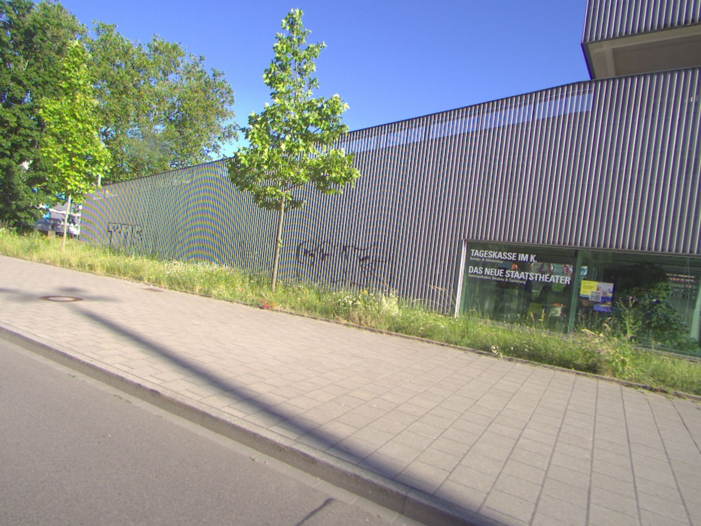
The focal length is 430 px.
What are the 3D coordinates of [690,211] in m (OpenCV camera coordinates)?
(9.03, -1.32, 11.78)

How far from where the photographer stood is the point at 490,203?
14.7 metres

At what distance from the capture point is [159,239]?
25.8m

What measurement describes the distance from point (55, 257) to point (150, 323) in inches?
467

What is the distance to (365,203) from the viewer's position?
17.6 m

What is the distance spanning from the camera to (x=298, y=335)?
7.77 metres

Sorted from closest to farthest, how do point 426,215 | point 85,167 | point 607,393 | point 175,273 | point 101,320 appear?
point 607,393 → point 101,320 → point 175,273 → point 426,215 → point 85,167

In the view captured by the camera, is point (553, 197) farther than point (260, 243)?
No

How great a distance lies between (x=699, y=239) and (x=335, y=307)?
968cm

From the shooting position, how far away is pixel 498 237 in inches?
570

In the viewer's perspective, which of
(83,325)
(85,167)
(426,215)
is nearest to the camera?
(83,325)

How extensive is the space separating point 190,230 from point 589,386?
21.9 metres

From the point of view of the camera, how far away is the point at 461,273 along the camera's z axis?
1510 centimetres

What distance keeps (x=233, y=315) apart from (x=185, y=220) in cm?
1711

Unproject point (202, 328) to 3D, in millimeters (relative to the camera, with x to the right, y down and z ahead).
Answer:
(-2594, 1097, 7451)

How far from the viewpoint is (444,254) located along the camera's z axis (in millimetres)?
15555

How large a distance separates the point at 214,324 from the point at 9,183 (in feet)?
94.1

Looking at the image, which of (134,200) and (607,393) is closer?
(607,393)

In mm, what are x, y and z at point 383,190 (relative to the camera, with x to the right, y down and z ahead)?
(1294, -2763, 17146)

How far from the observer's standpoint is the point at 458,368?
6663mm

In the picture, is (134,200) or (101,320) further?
(134,200)

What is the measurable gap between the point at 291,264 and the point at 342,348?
12867 millimetres

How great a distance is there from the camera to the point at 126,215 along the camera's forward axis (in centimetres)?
2818
